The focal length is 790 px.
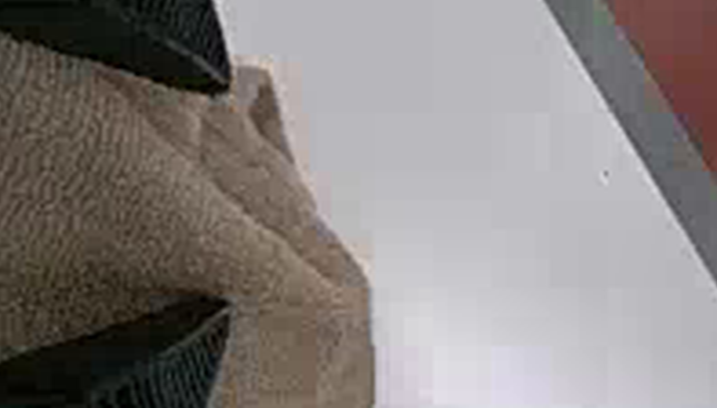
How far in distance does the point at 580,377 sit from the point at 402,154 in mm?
135

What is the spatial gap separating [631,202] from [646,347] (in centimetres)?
8.2

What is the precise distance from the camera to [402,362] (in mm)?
307

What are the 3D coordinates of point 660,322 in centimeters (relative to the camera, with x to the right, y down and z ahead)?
(16.4, 6.5, 40.8)

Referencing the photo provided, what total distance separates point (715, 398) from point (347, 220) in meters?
0.250

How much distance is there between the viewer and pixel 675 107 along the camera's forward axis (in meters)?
2.139

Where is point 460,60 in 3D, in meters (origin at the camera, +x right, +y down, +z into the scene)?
(0.050, -0.070, 0.379)

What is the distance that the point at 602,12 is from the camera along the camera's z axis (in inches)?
80.60

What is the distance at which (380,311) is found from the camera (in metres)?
0.309

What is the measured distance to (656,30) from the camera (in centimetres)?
221.5

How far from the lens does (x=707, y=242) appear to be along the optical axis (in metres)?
2.019

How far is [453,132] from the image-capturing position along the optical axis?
1.185 feet

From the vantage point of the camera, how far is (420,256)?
0.329 meters

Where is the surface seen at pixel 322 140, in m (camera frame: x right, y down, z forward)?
(-0.013, -0.025, 0.318)

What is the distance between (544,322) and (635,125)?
69.20 inches

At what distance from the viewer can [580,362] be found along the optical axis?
0.363 m
